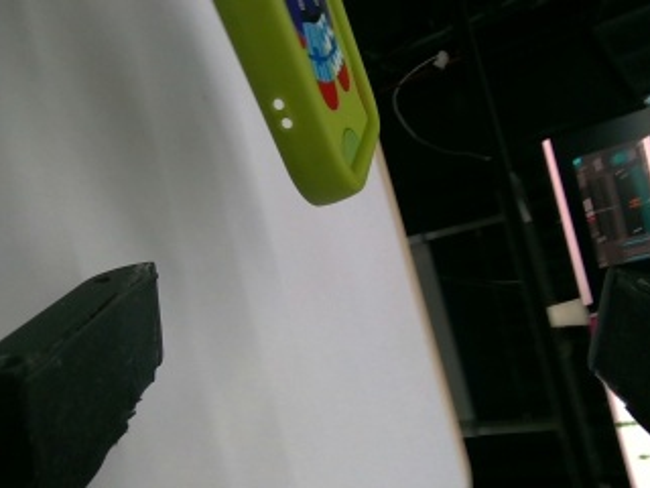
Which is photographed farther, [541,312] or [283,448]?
[541,312]

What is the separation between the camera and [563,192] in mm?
1524

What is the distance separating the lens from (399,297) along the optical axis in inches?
15.70

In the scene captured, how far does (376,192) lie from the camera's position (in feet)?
1.356

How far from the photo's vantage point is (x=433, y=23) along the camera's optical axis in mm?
1560

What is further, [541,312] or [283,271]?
[541,312]

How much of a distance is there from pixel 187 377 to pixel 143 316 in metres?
0.096

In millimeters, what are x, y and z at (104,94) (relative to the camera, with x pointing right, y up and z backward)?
(-81, 55, -162)

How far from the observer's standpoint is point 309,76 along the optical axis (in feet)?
0.365

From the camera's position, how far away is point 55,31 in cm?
15.1

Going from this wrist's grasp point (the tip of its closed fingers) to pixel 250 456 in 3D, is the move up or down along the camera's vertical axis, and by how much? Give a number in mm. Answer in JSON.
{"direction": "down", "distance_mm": 82}

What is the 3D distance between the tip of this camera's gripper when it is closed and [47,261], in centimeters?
9.3

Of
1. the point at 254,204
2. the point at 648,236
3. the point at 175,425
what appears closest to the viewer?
the point at 175,425

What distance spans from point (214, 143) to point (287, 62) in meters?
0.116

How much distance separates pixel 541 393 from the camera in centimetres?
188.7

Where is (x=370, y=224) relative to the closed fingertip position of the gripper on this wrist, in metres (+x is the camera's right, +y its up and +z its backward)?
(0.029, 0.023, -0.266)

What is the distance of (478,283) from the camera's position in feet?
6.189

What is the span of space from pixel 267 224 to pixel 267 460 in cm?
11.4

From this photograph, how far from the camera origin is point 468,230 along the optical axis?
1.802m

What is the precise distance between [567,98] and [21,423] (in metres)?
1.733

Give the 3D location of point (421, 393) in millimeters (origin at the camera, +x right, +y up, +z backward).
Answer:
(84, -130, -384)

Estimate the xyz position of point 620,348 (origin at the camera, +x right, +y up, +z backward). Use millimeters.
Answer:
(56, -20, -82)

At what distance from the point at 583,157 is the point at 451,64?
0.571 meters

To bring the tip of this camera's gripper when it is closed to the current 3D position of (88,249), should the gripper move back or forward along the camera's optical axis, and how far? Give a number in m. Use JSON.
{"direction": "forward", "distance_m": 0.030}

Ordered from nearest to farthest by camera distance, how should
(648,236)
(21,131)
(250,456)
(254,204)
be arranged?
1. (21,131)
2. (250,456)
3. (254,204)
4. (648,236)

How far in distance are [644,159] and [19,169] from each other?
68.31 inches

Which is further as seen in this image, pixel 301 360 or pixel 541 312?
pixel 541 312
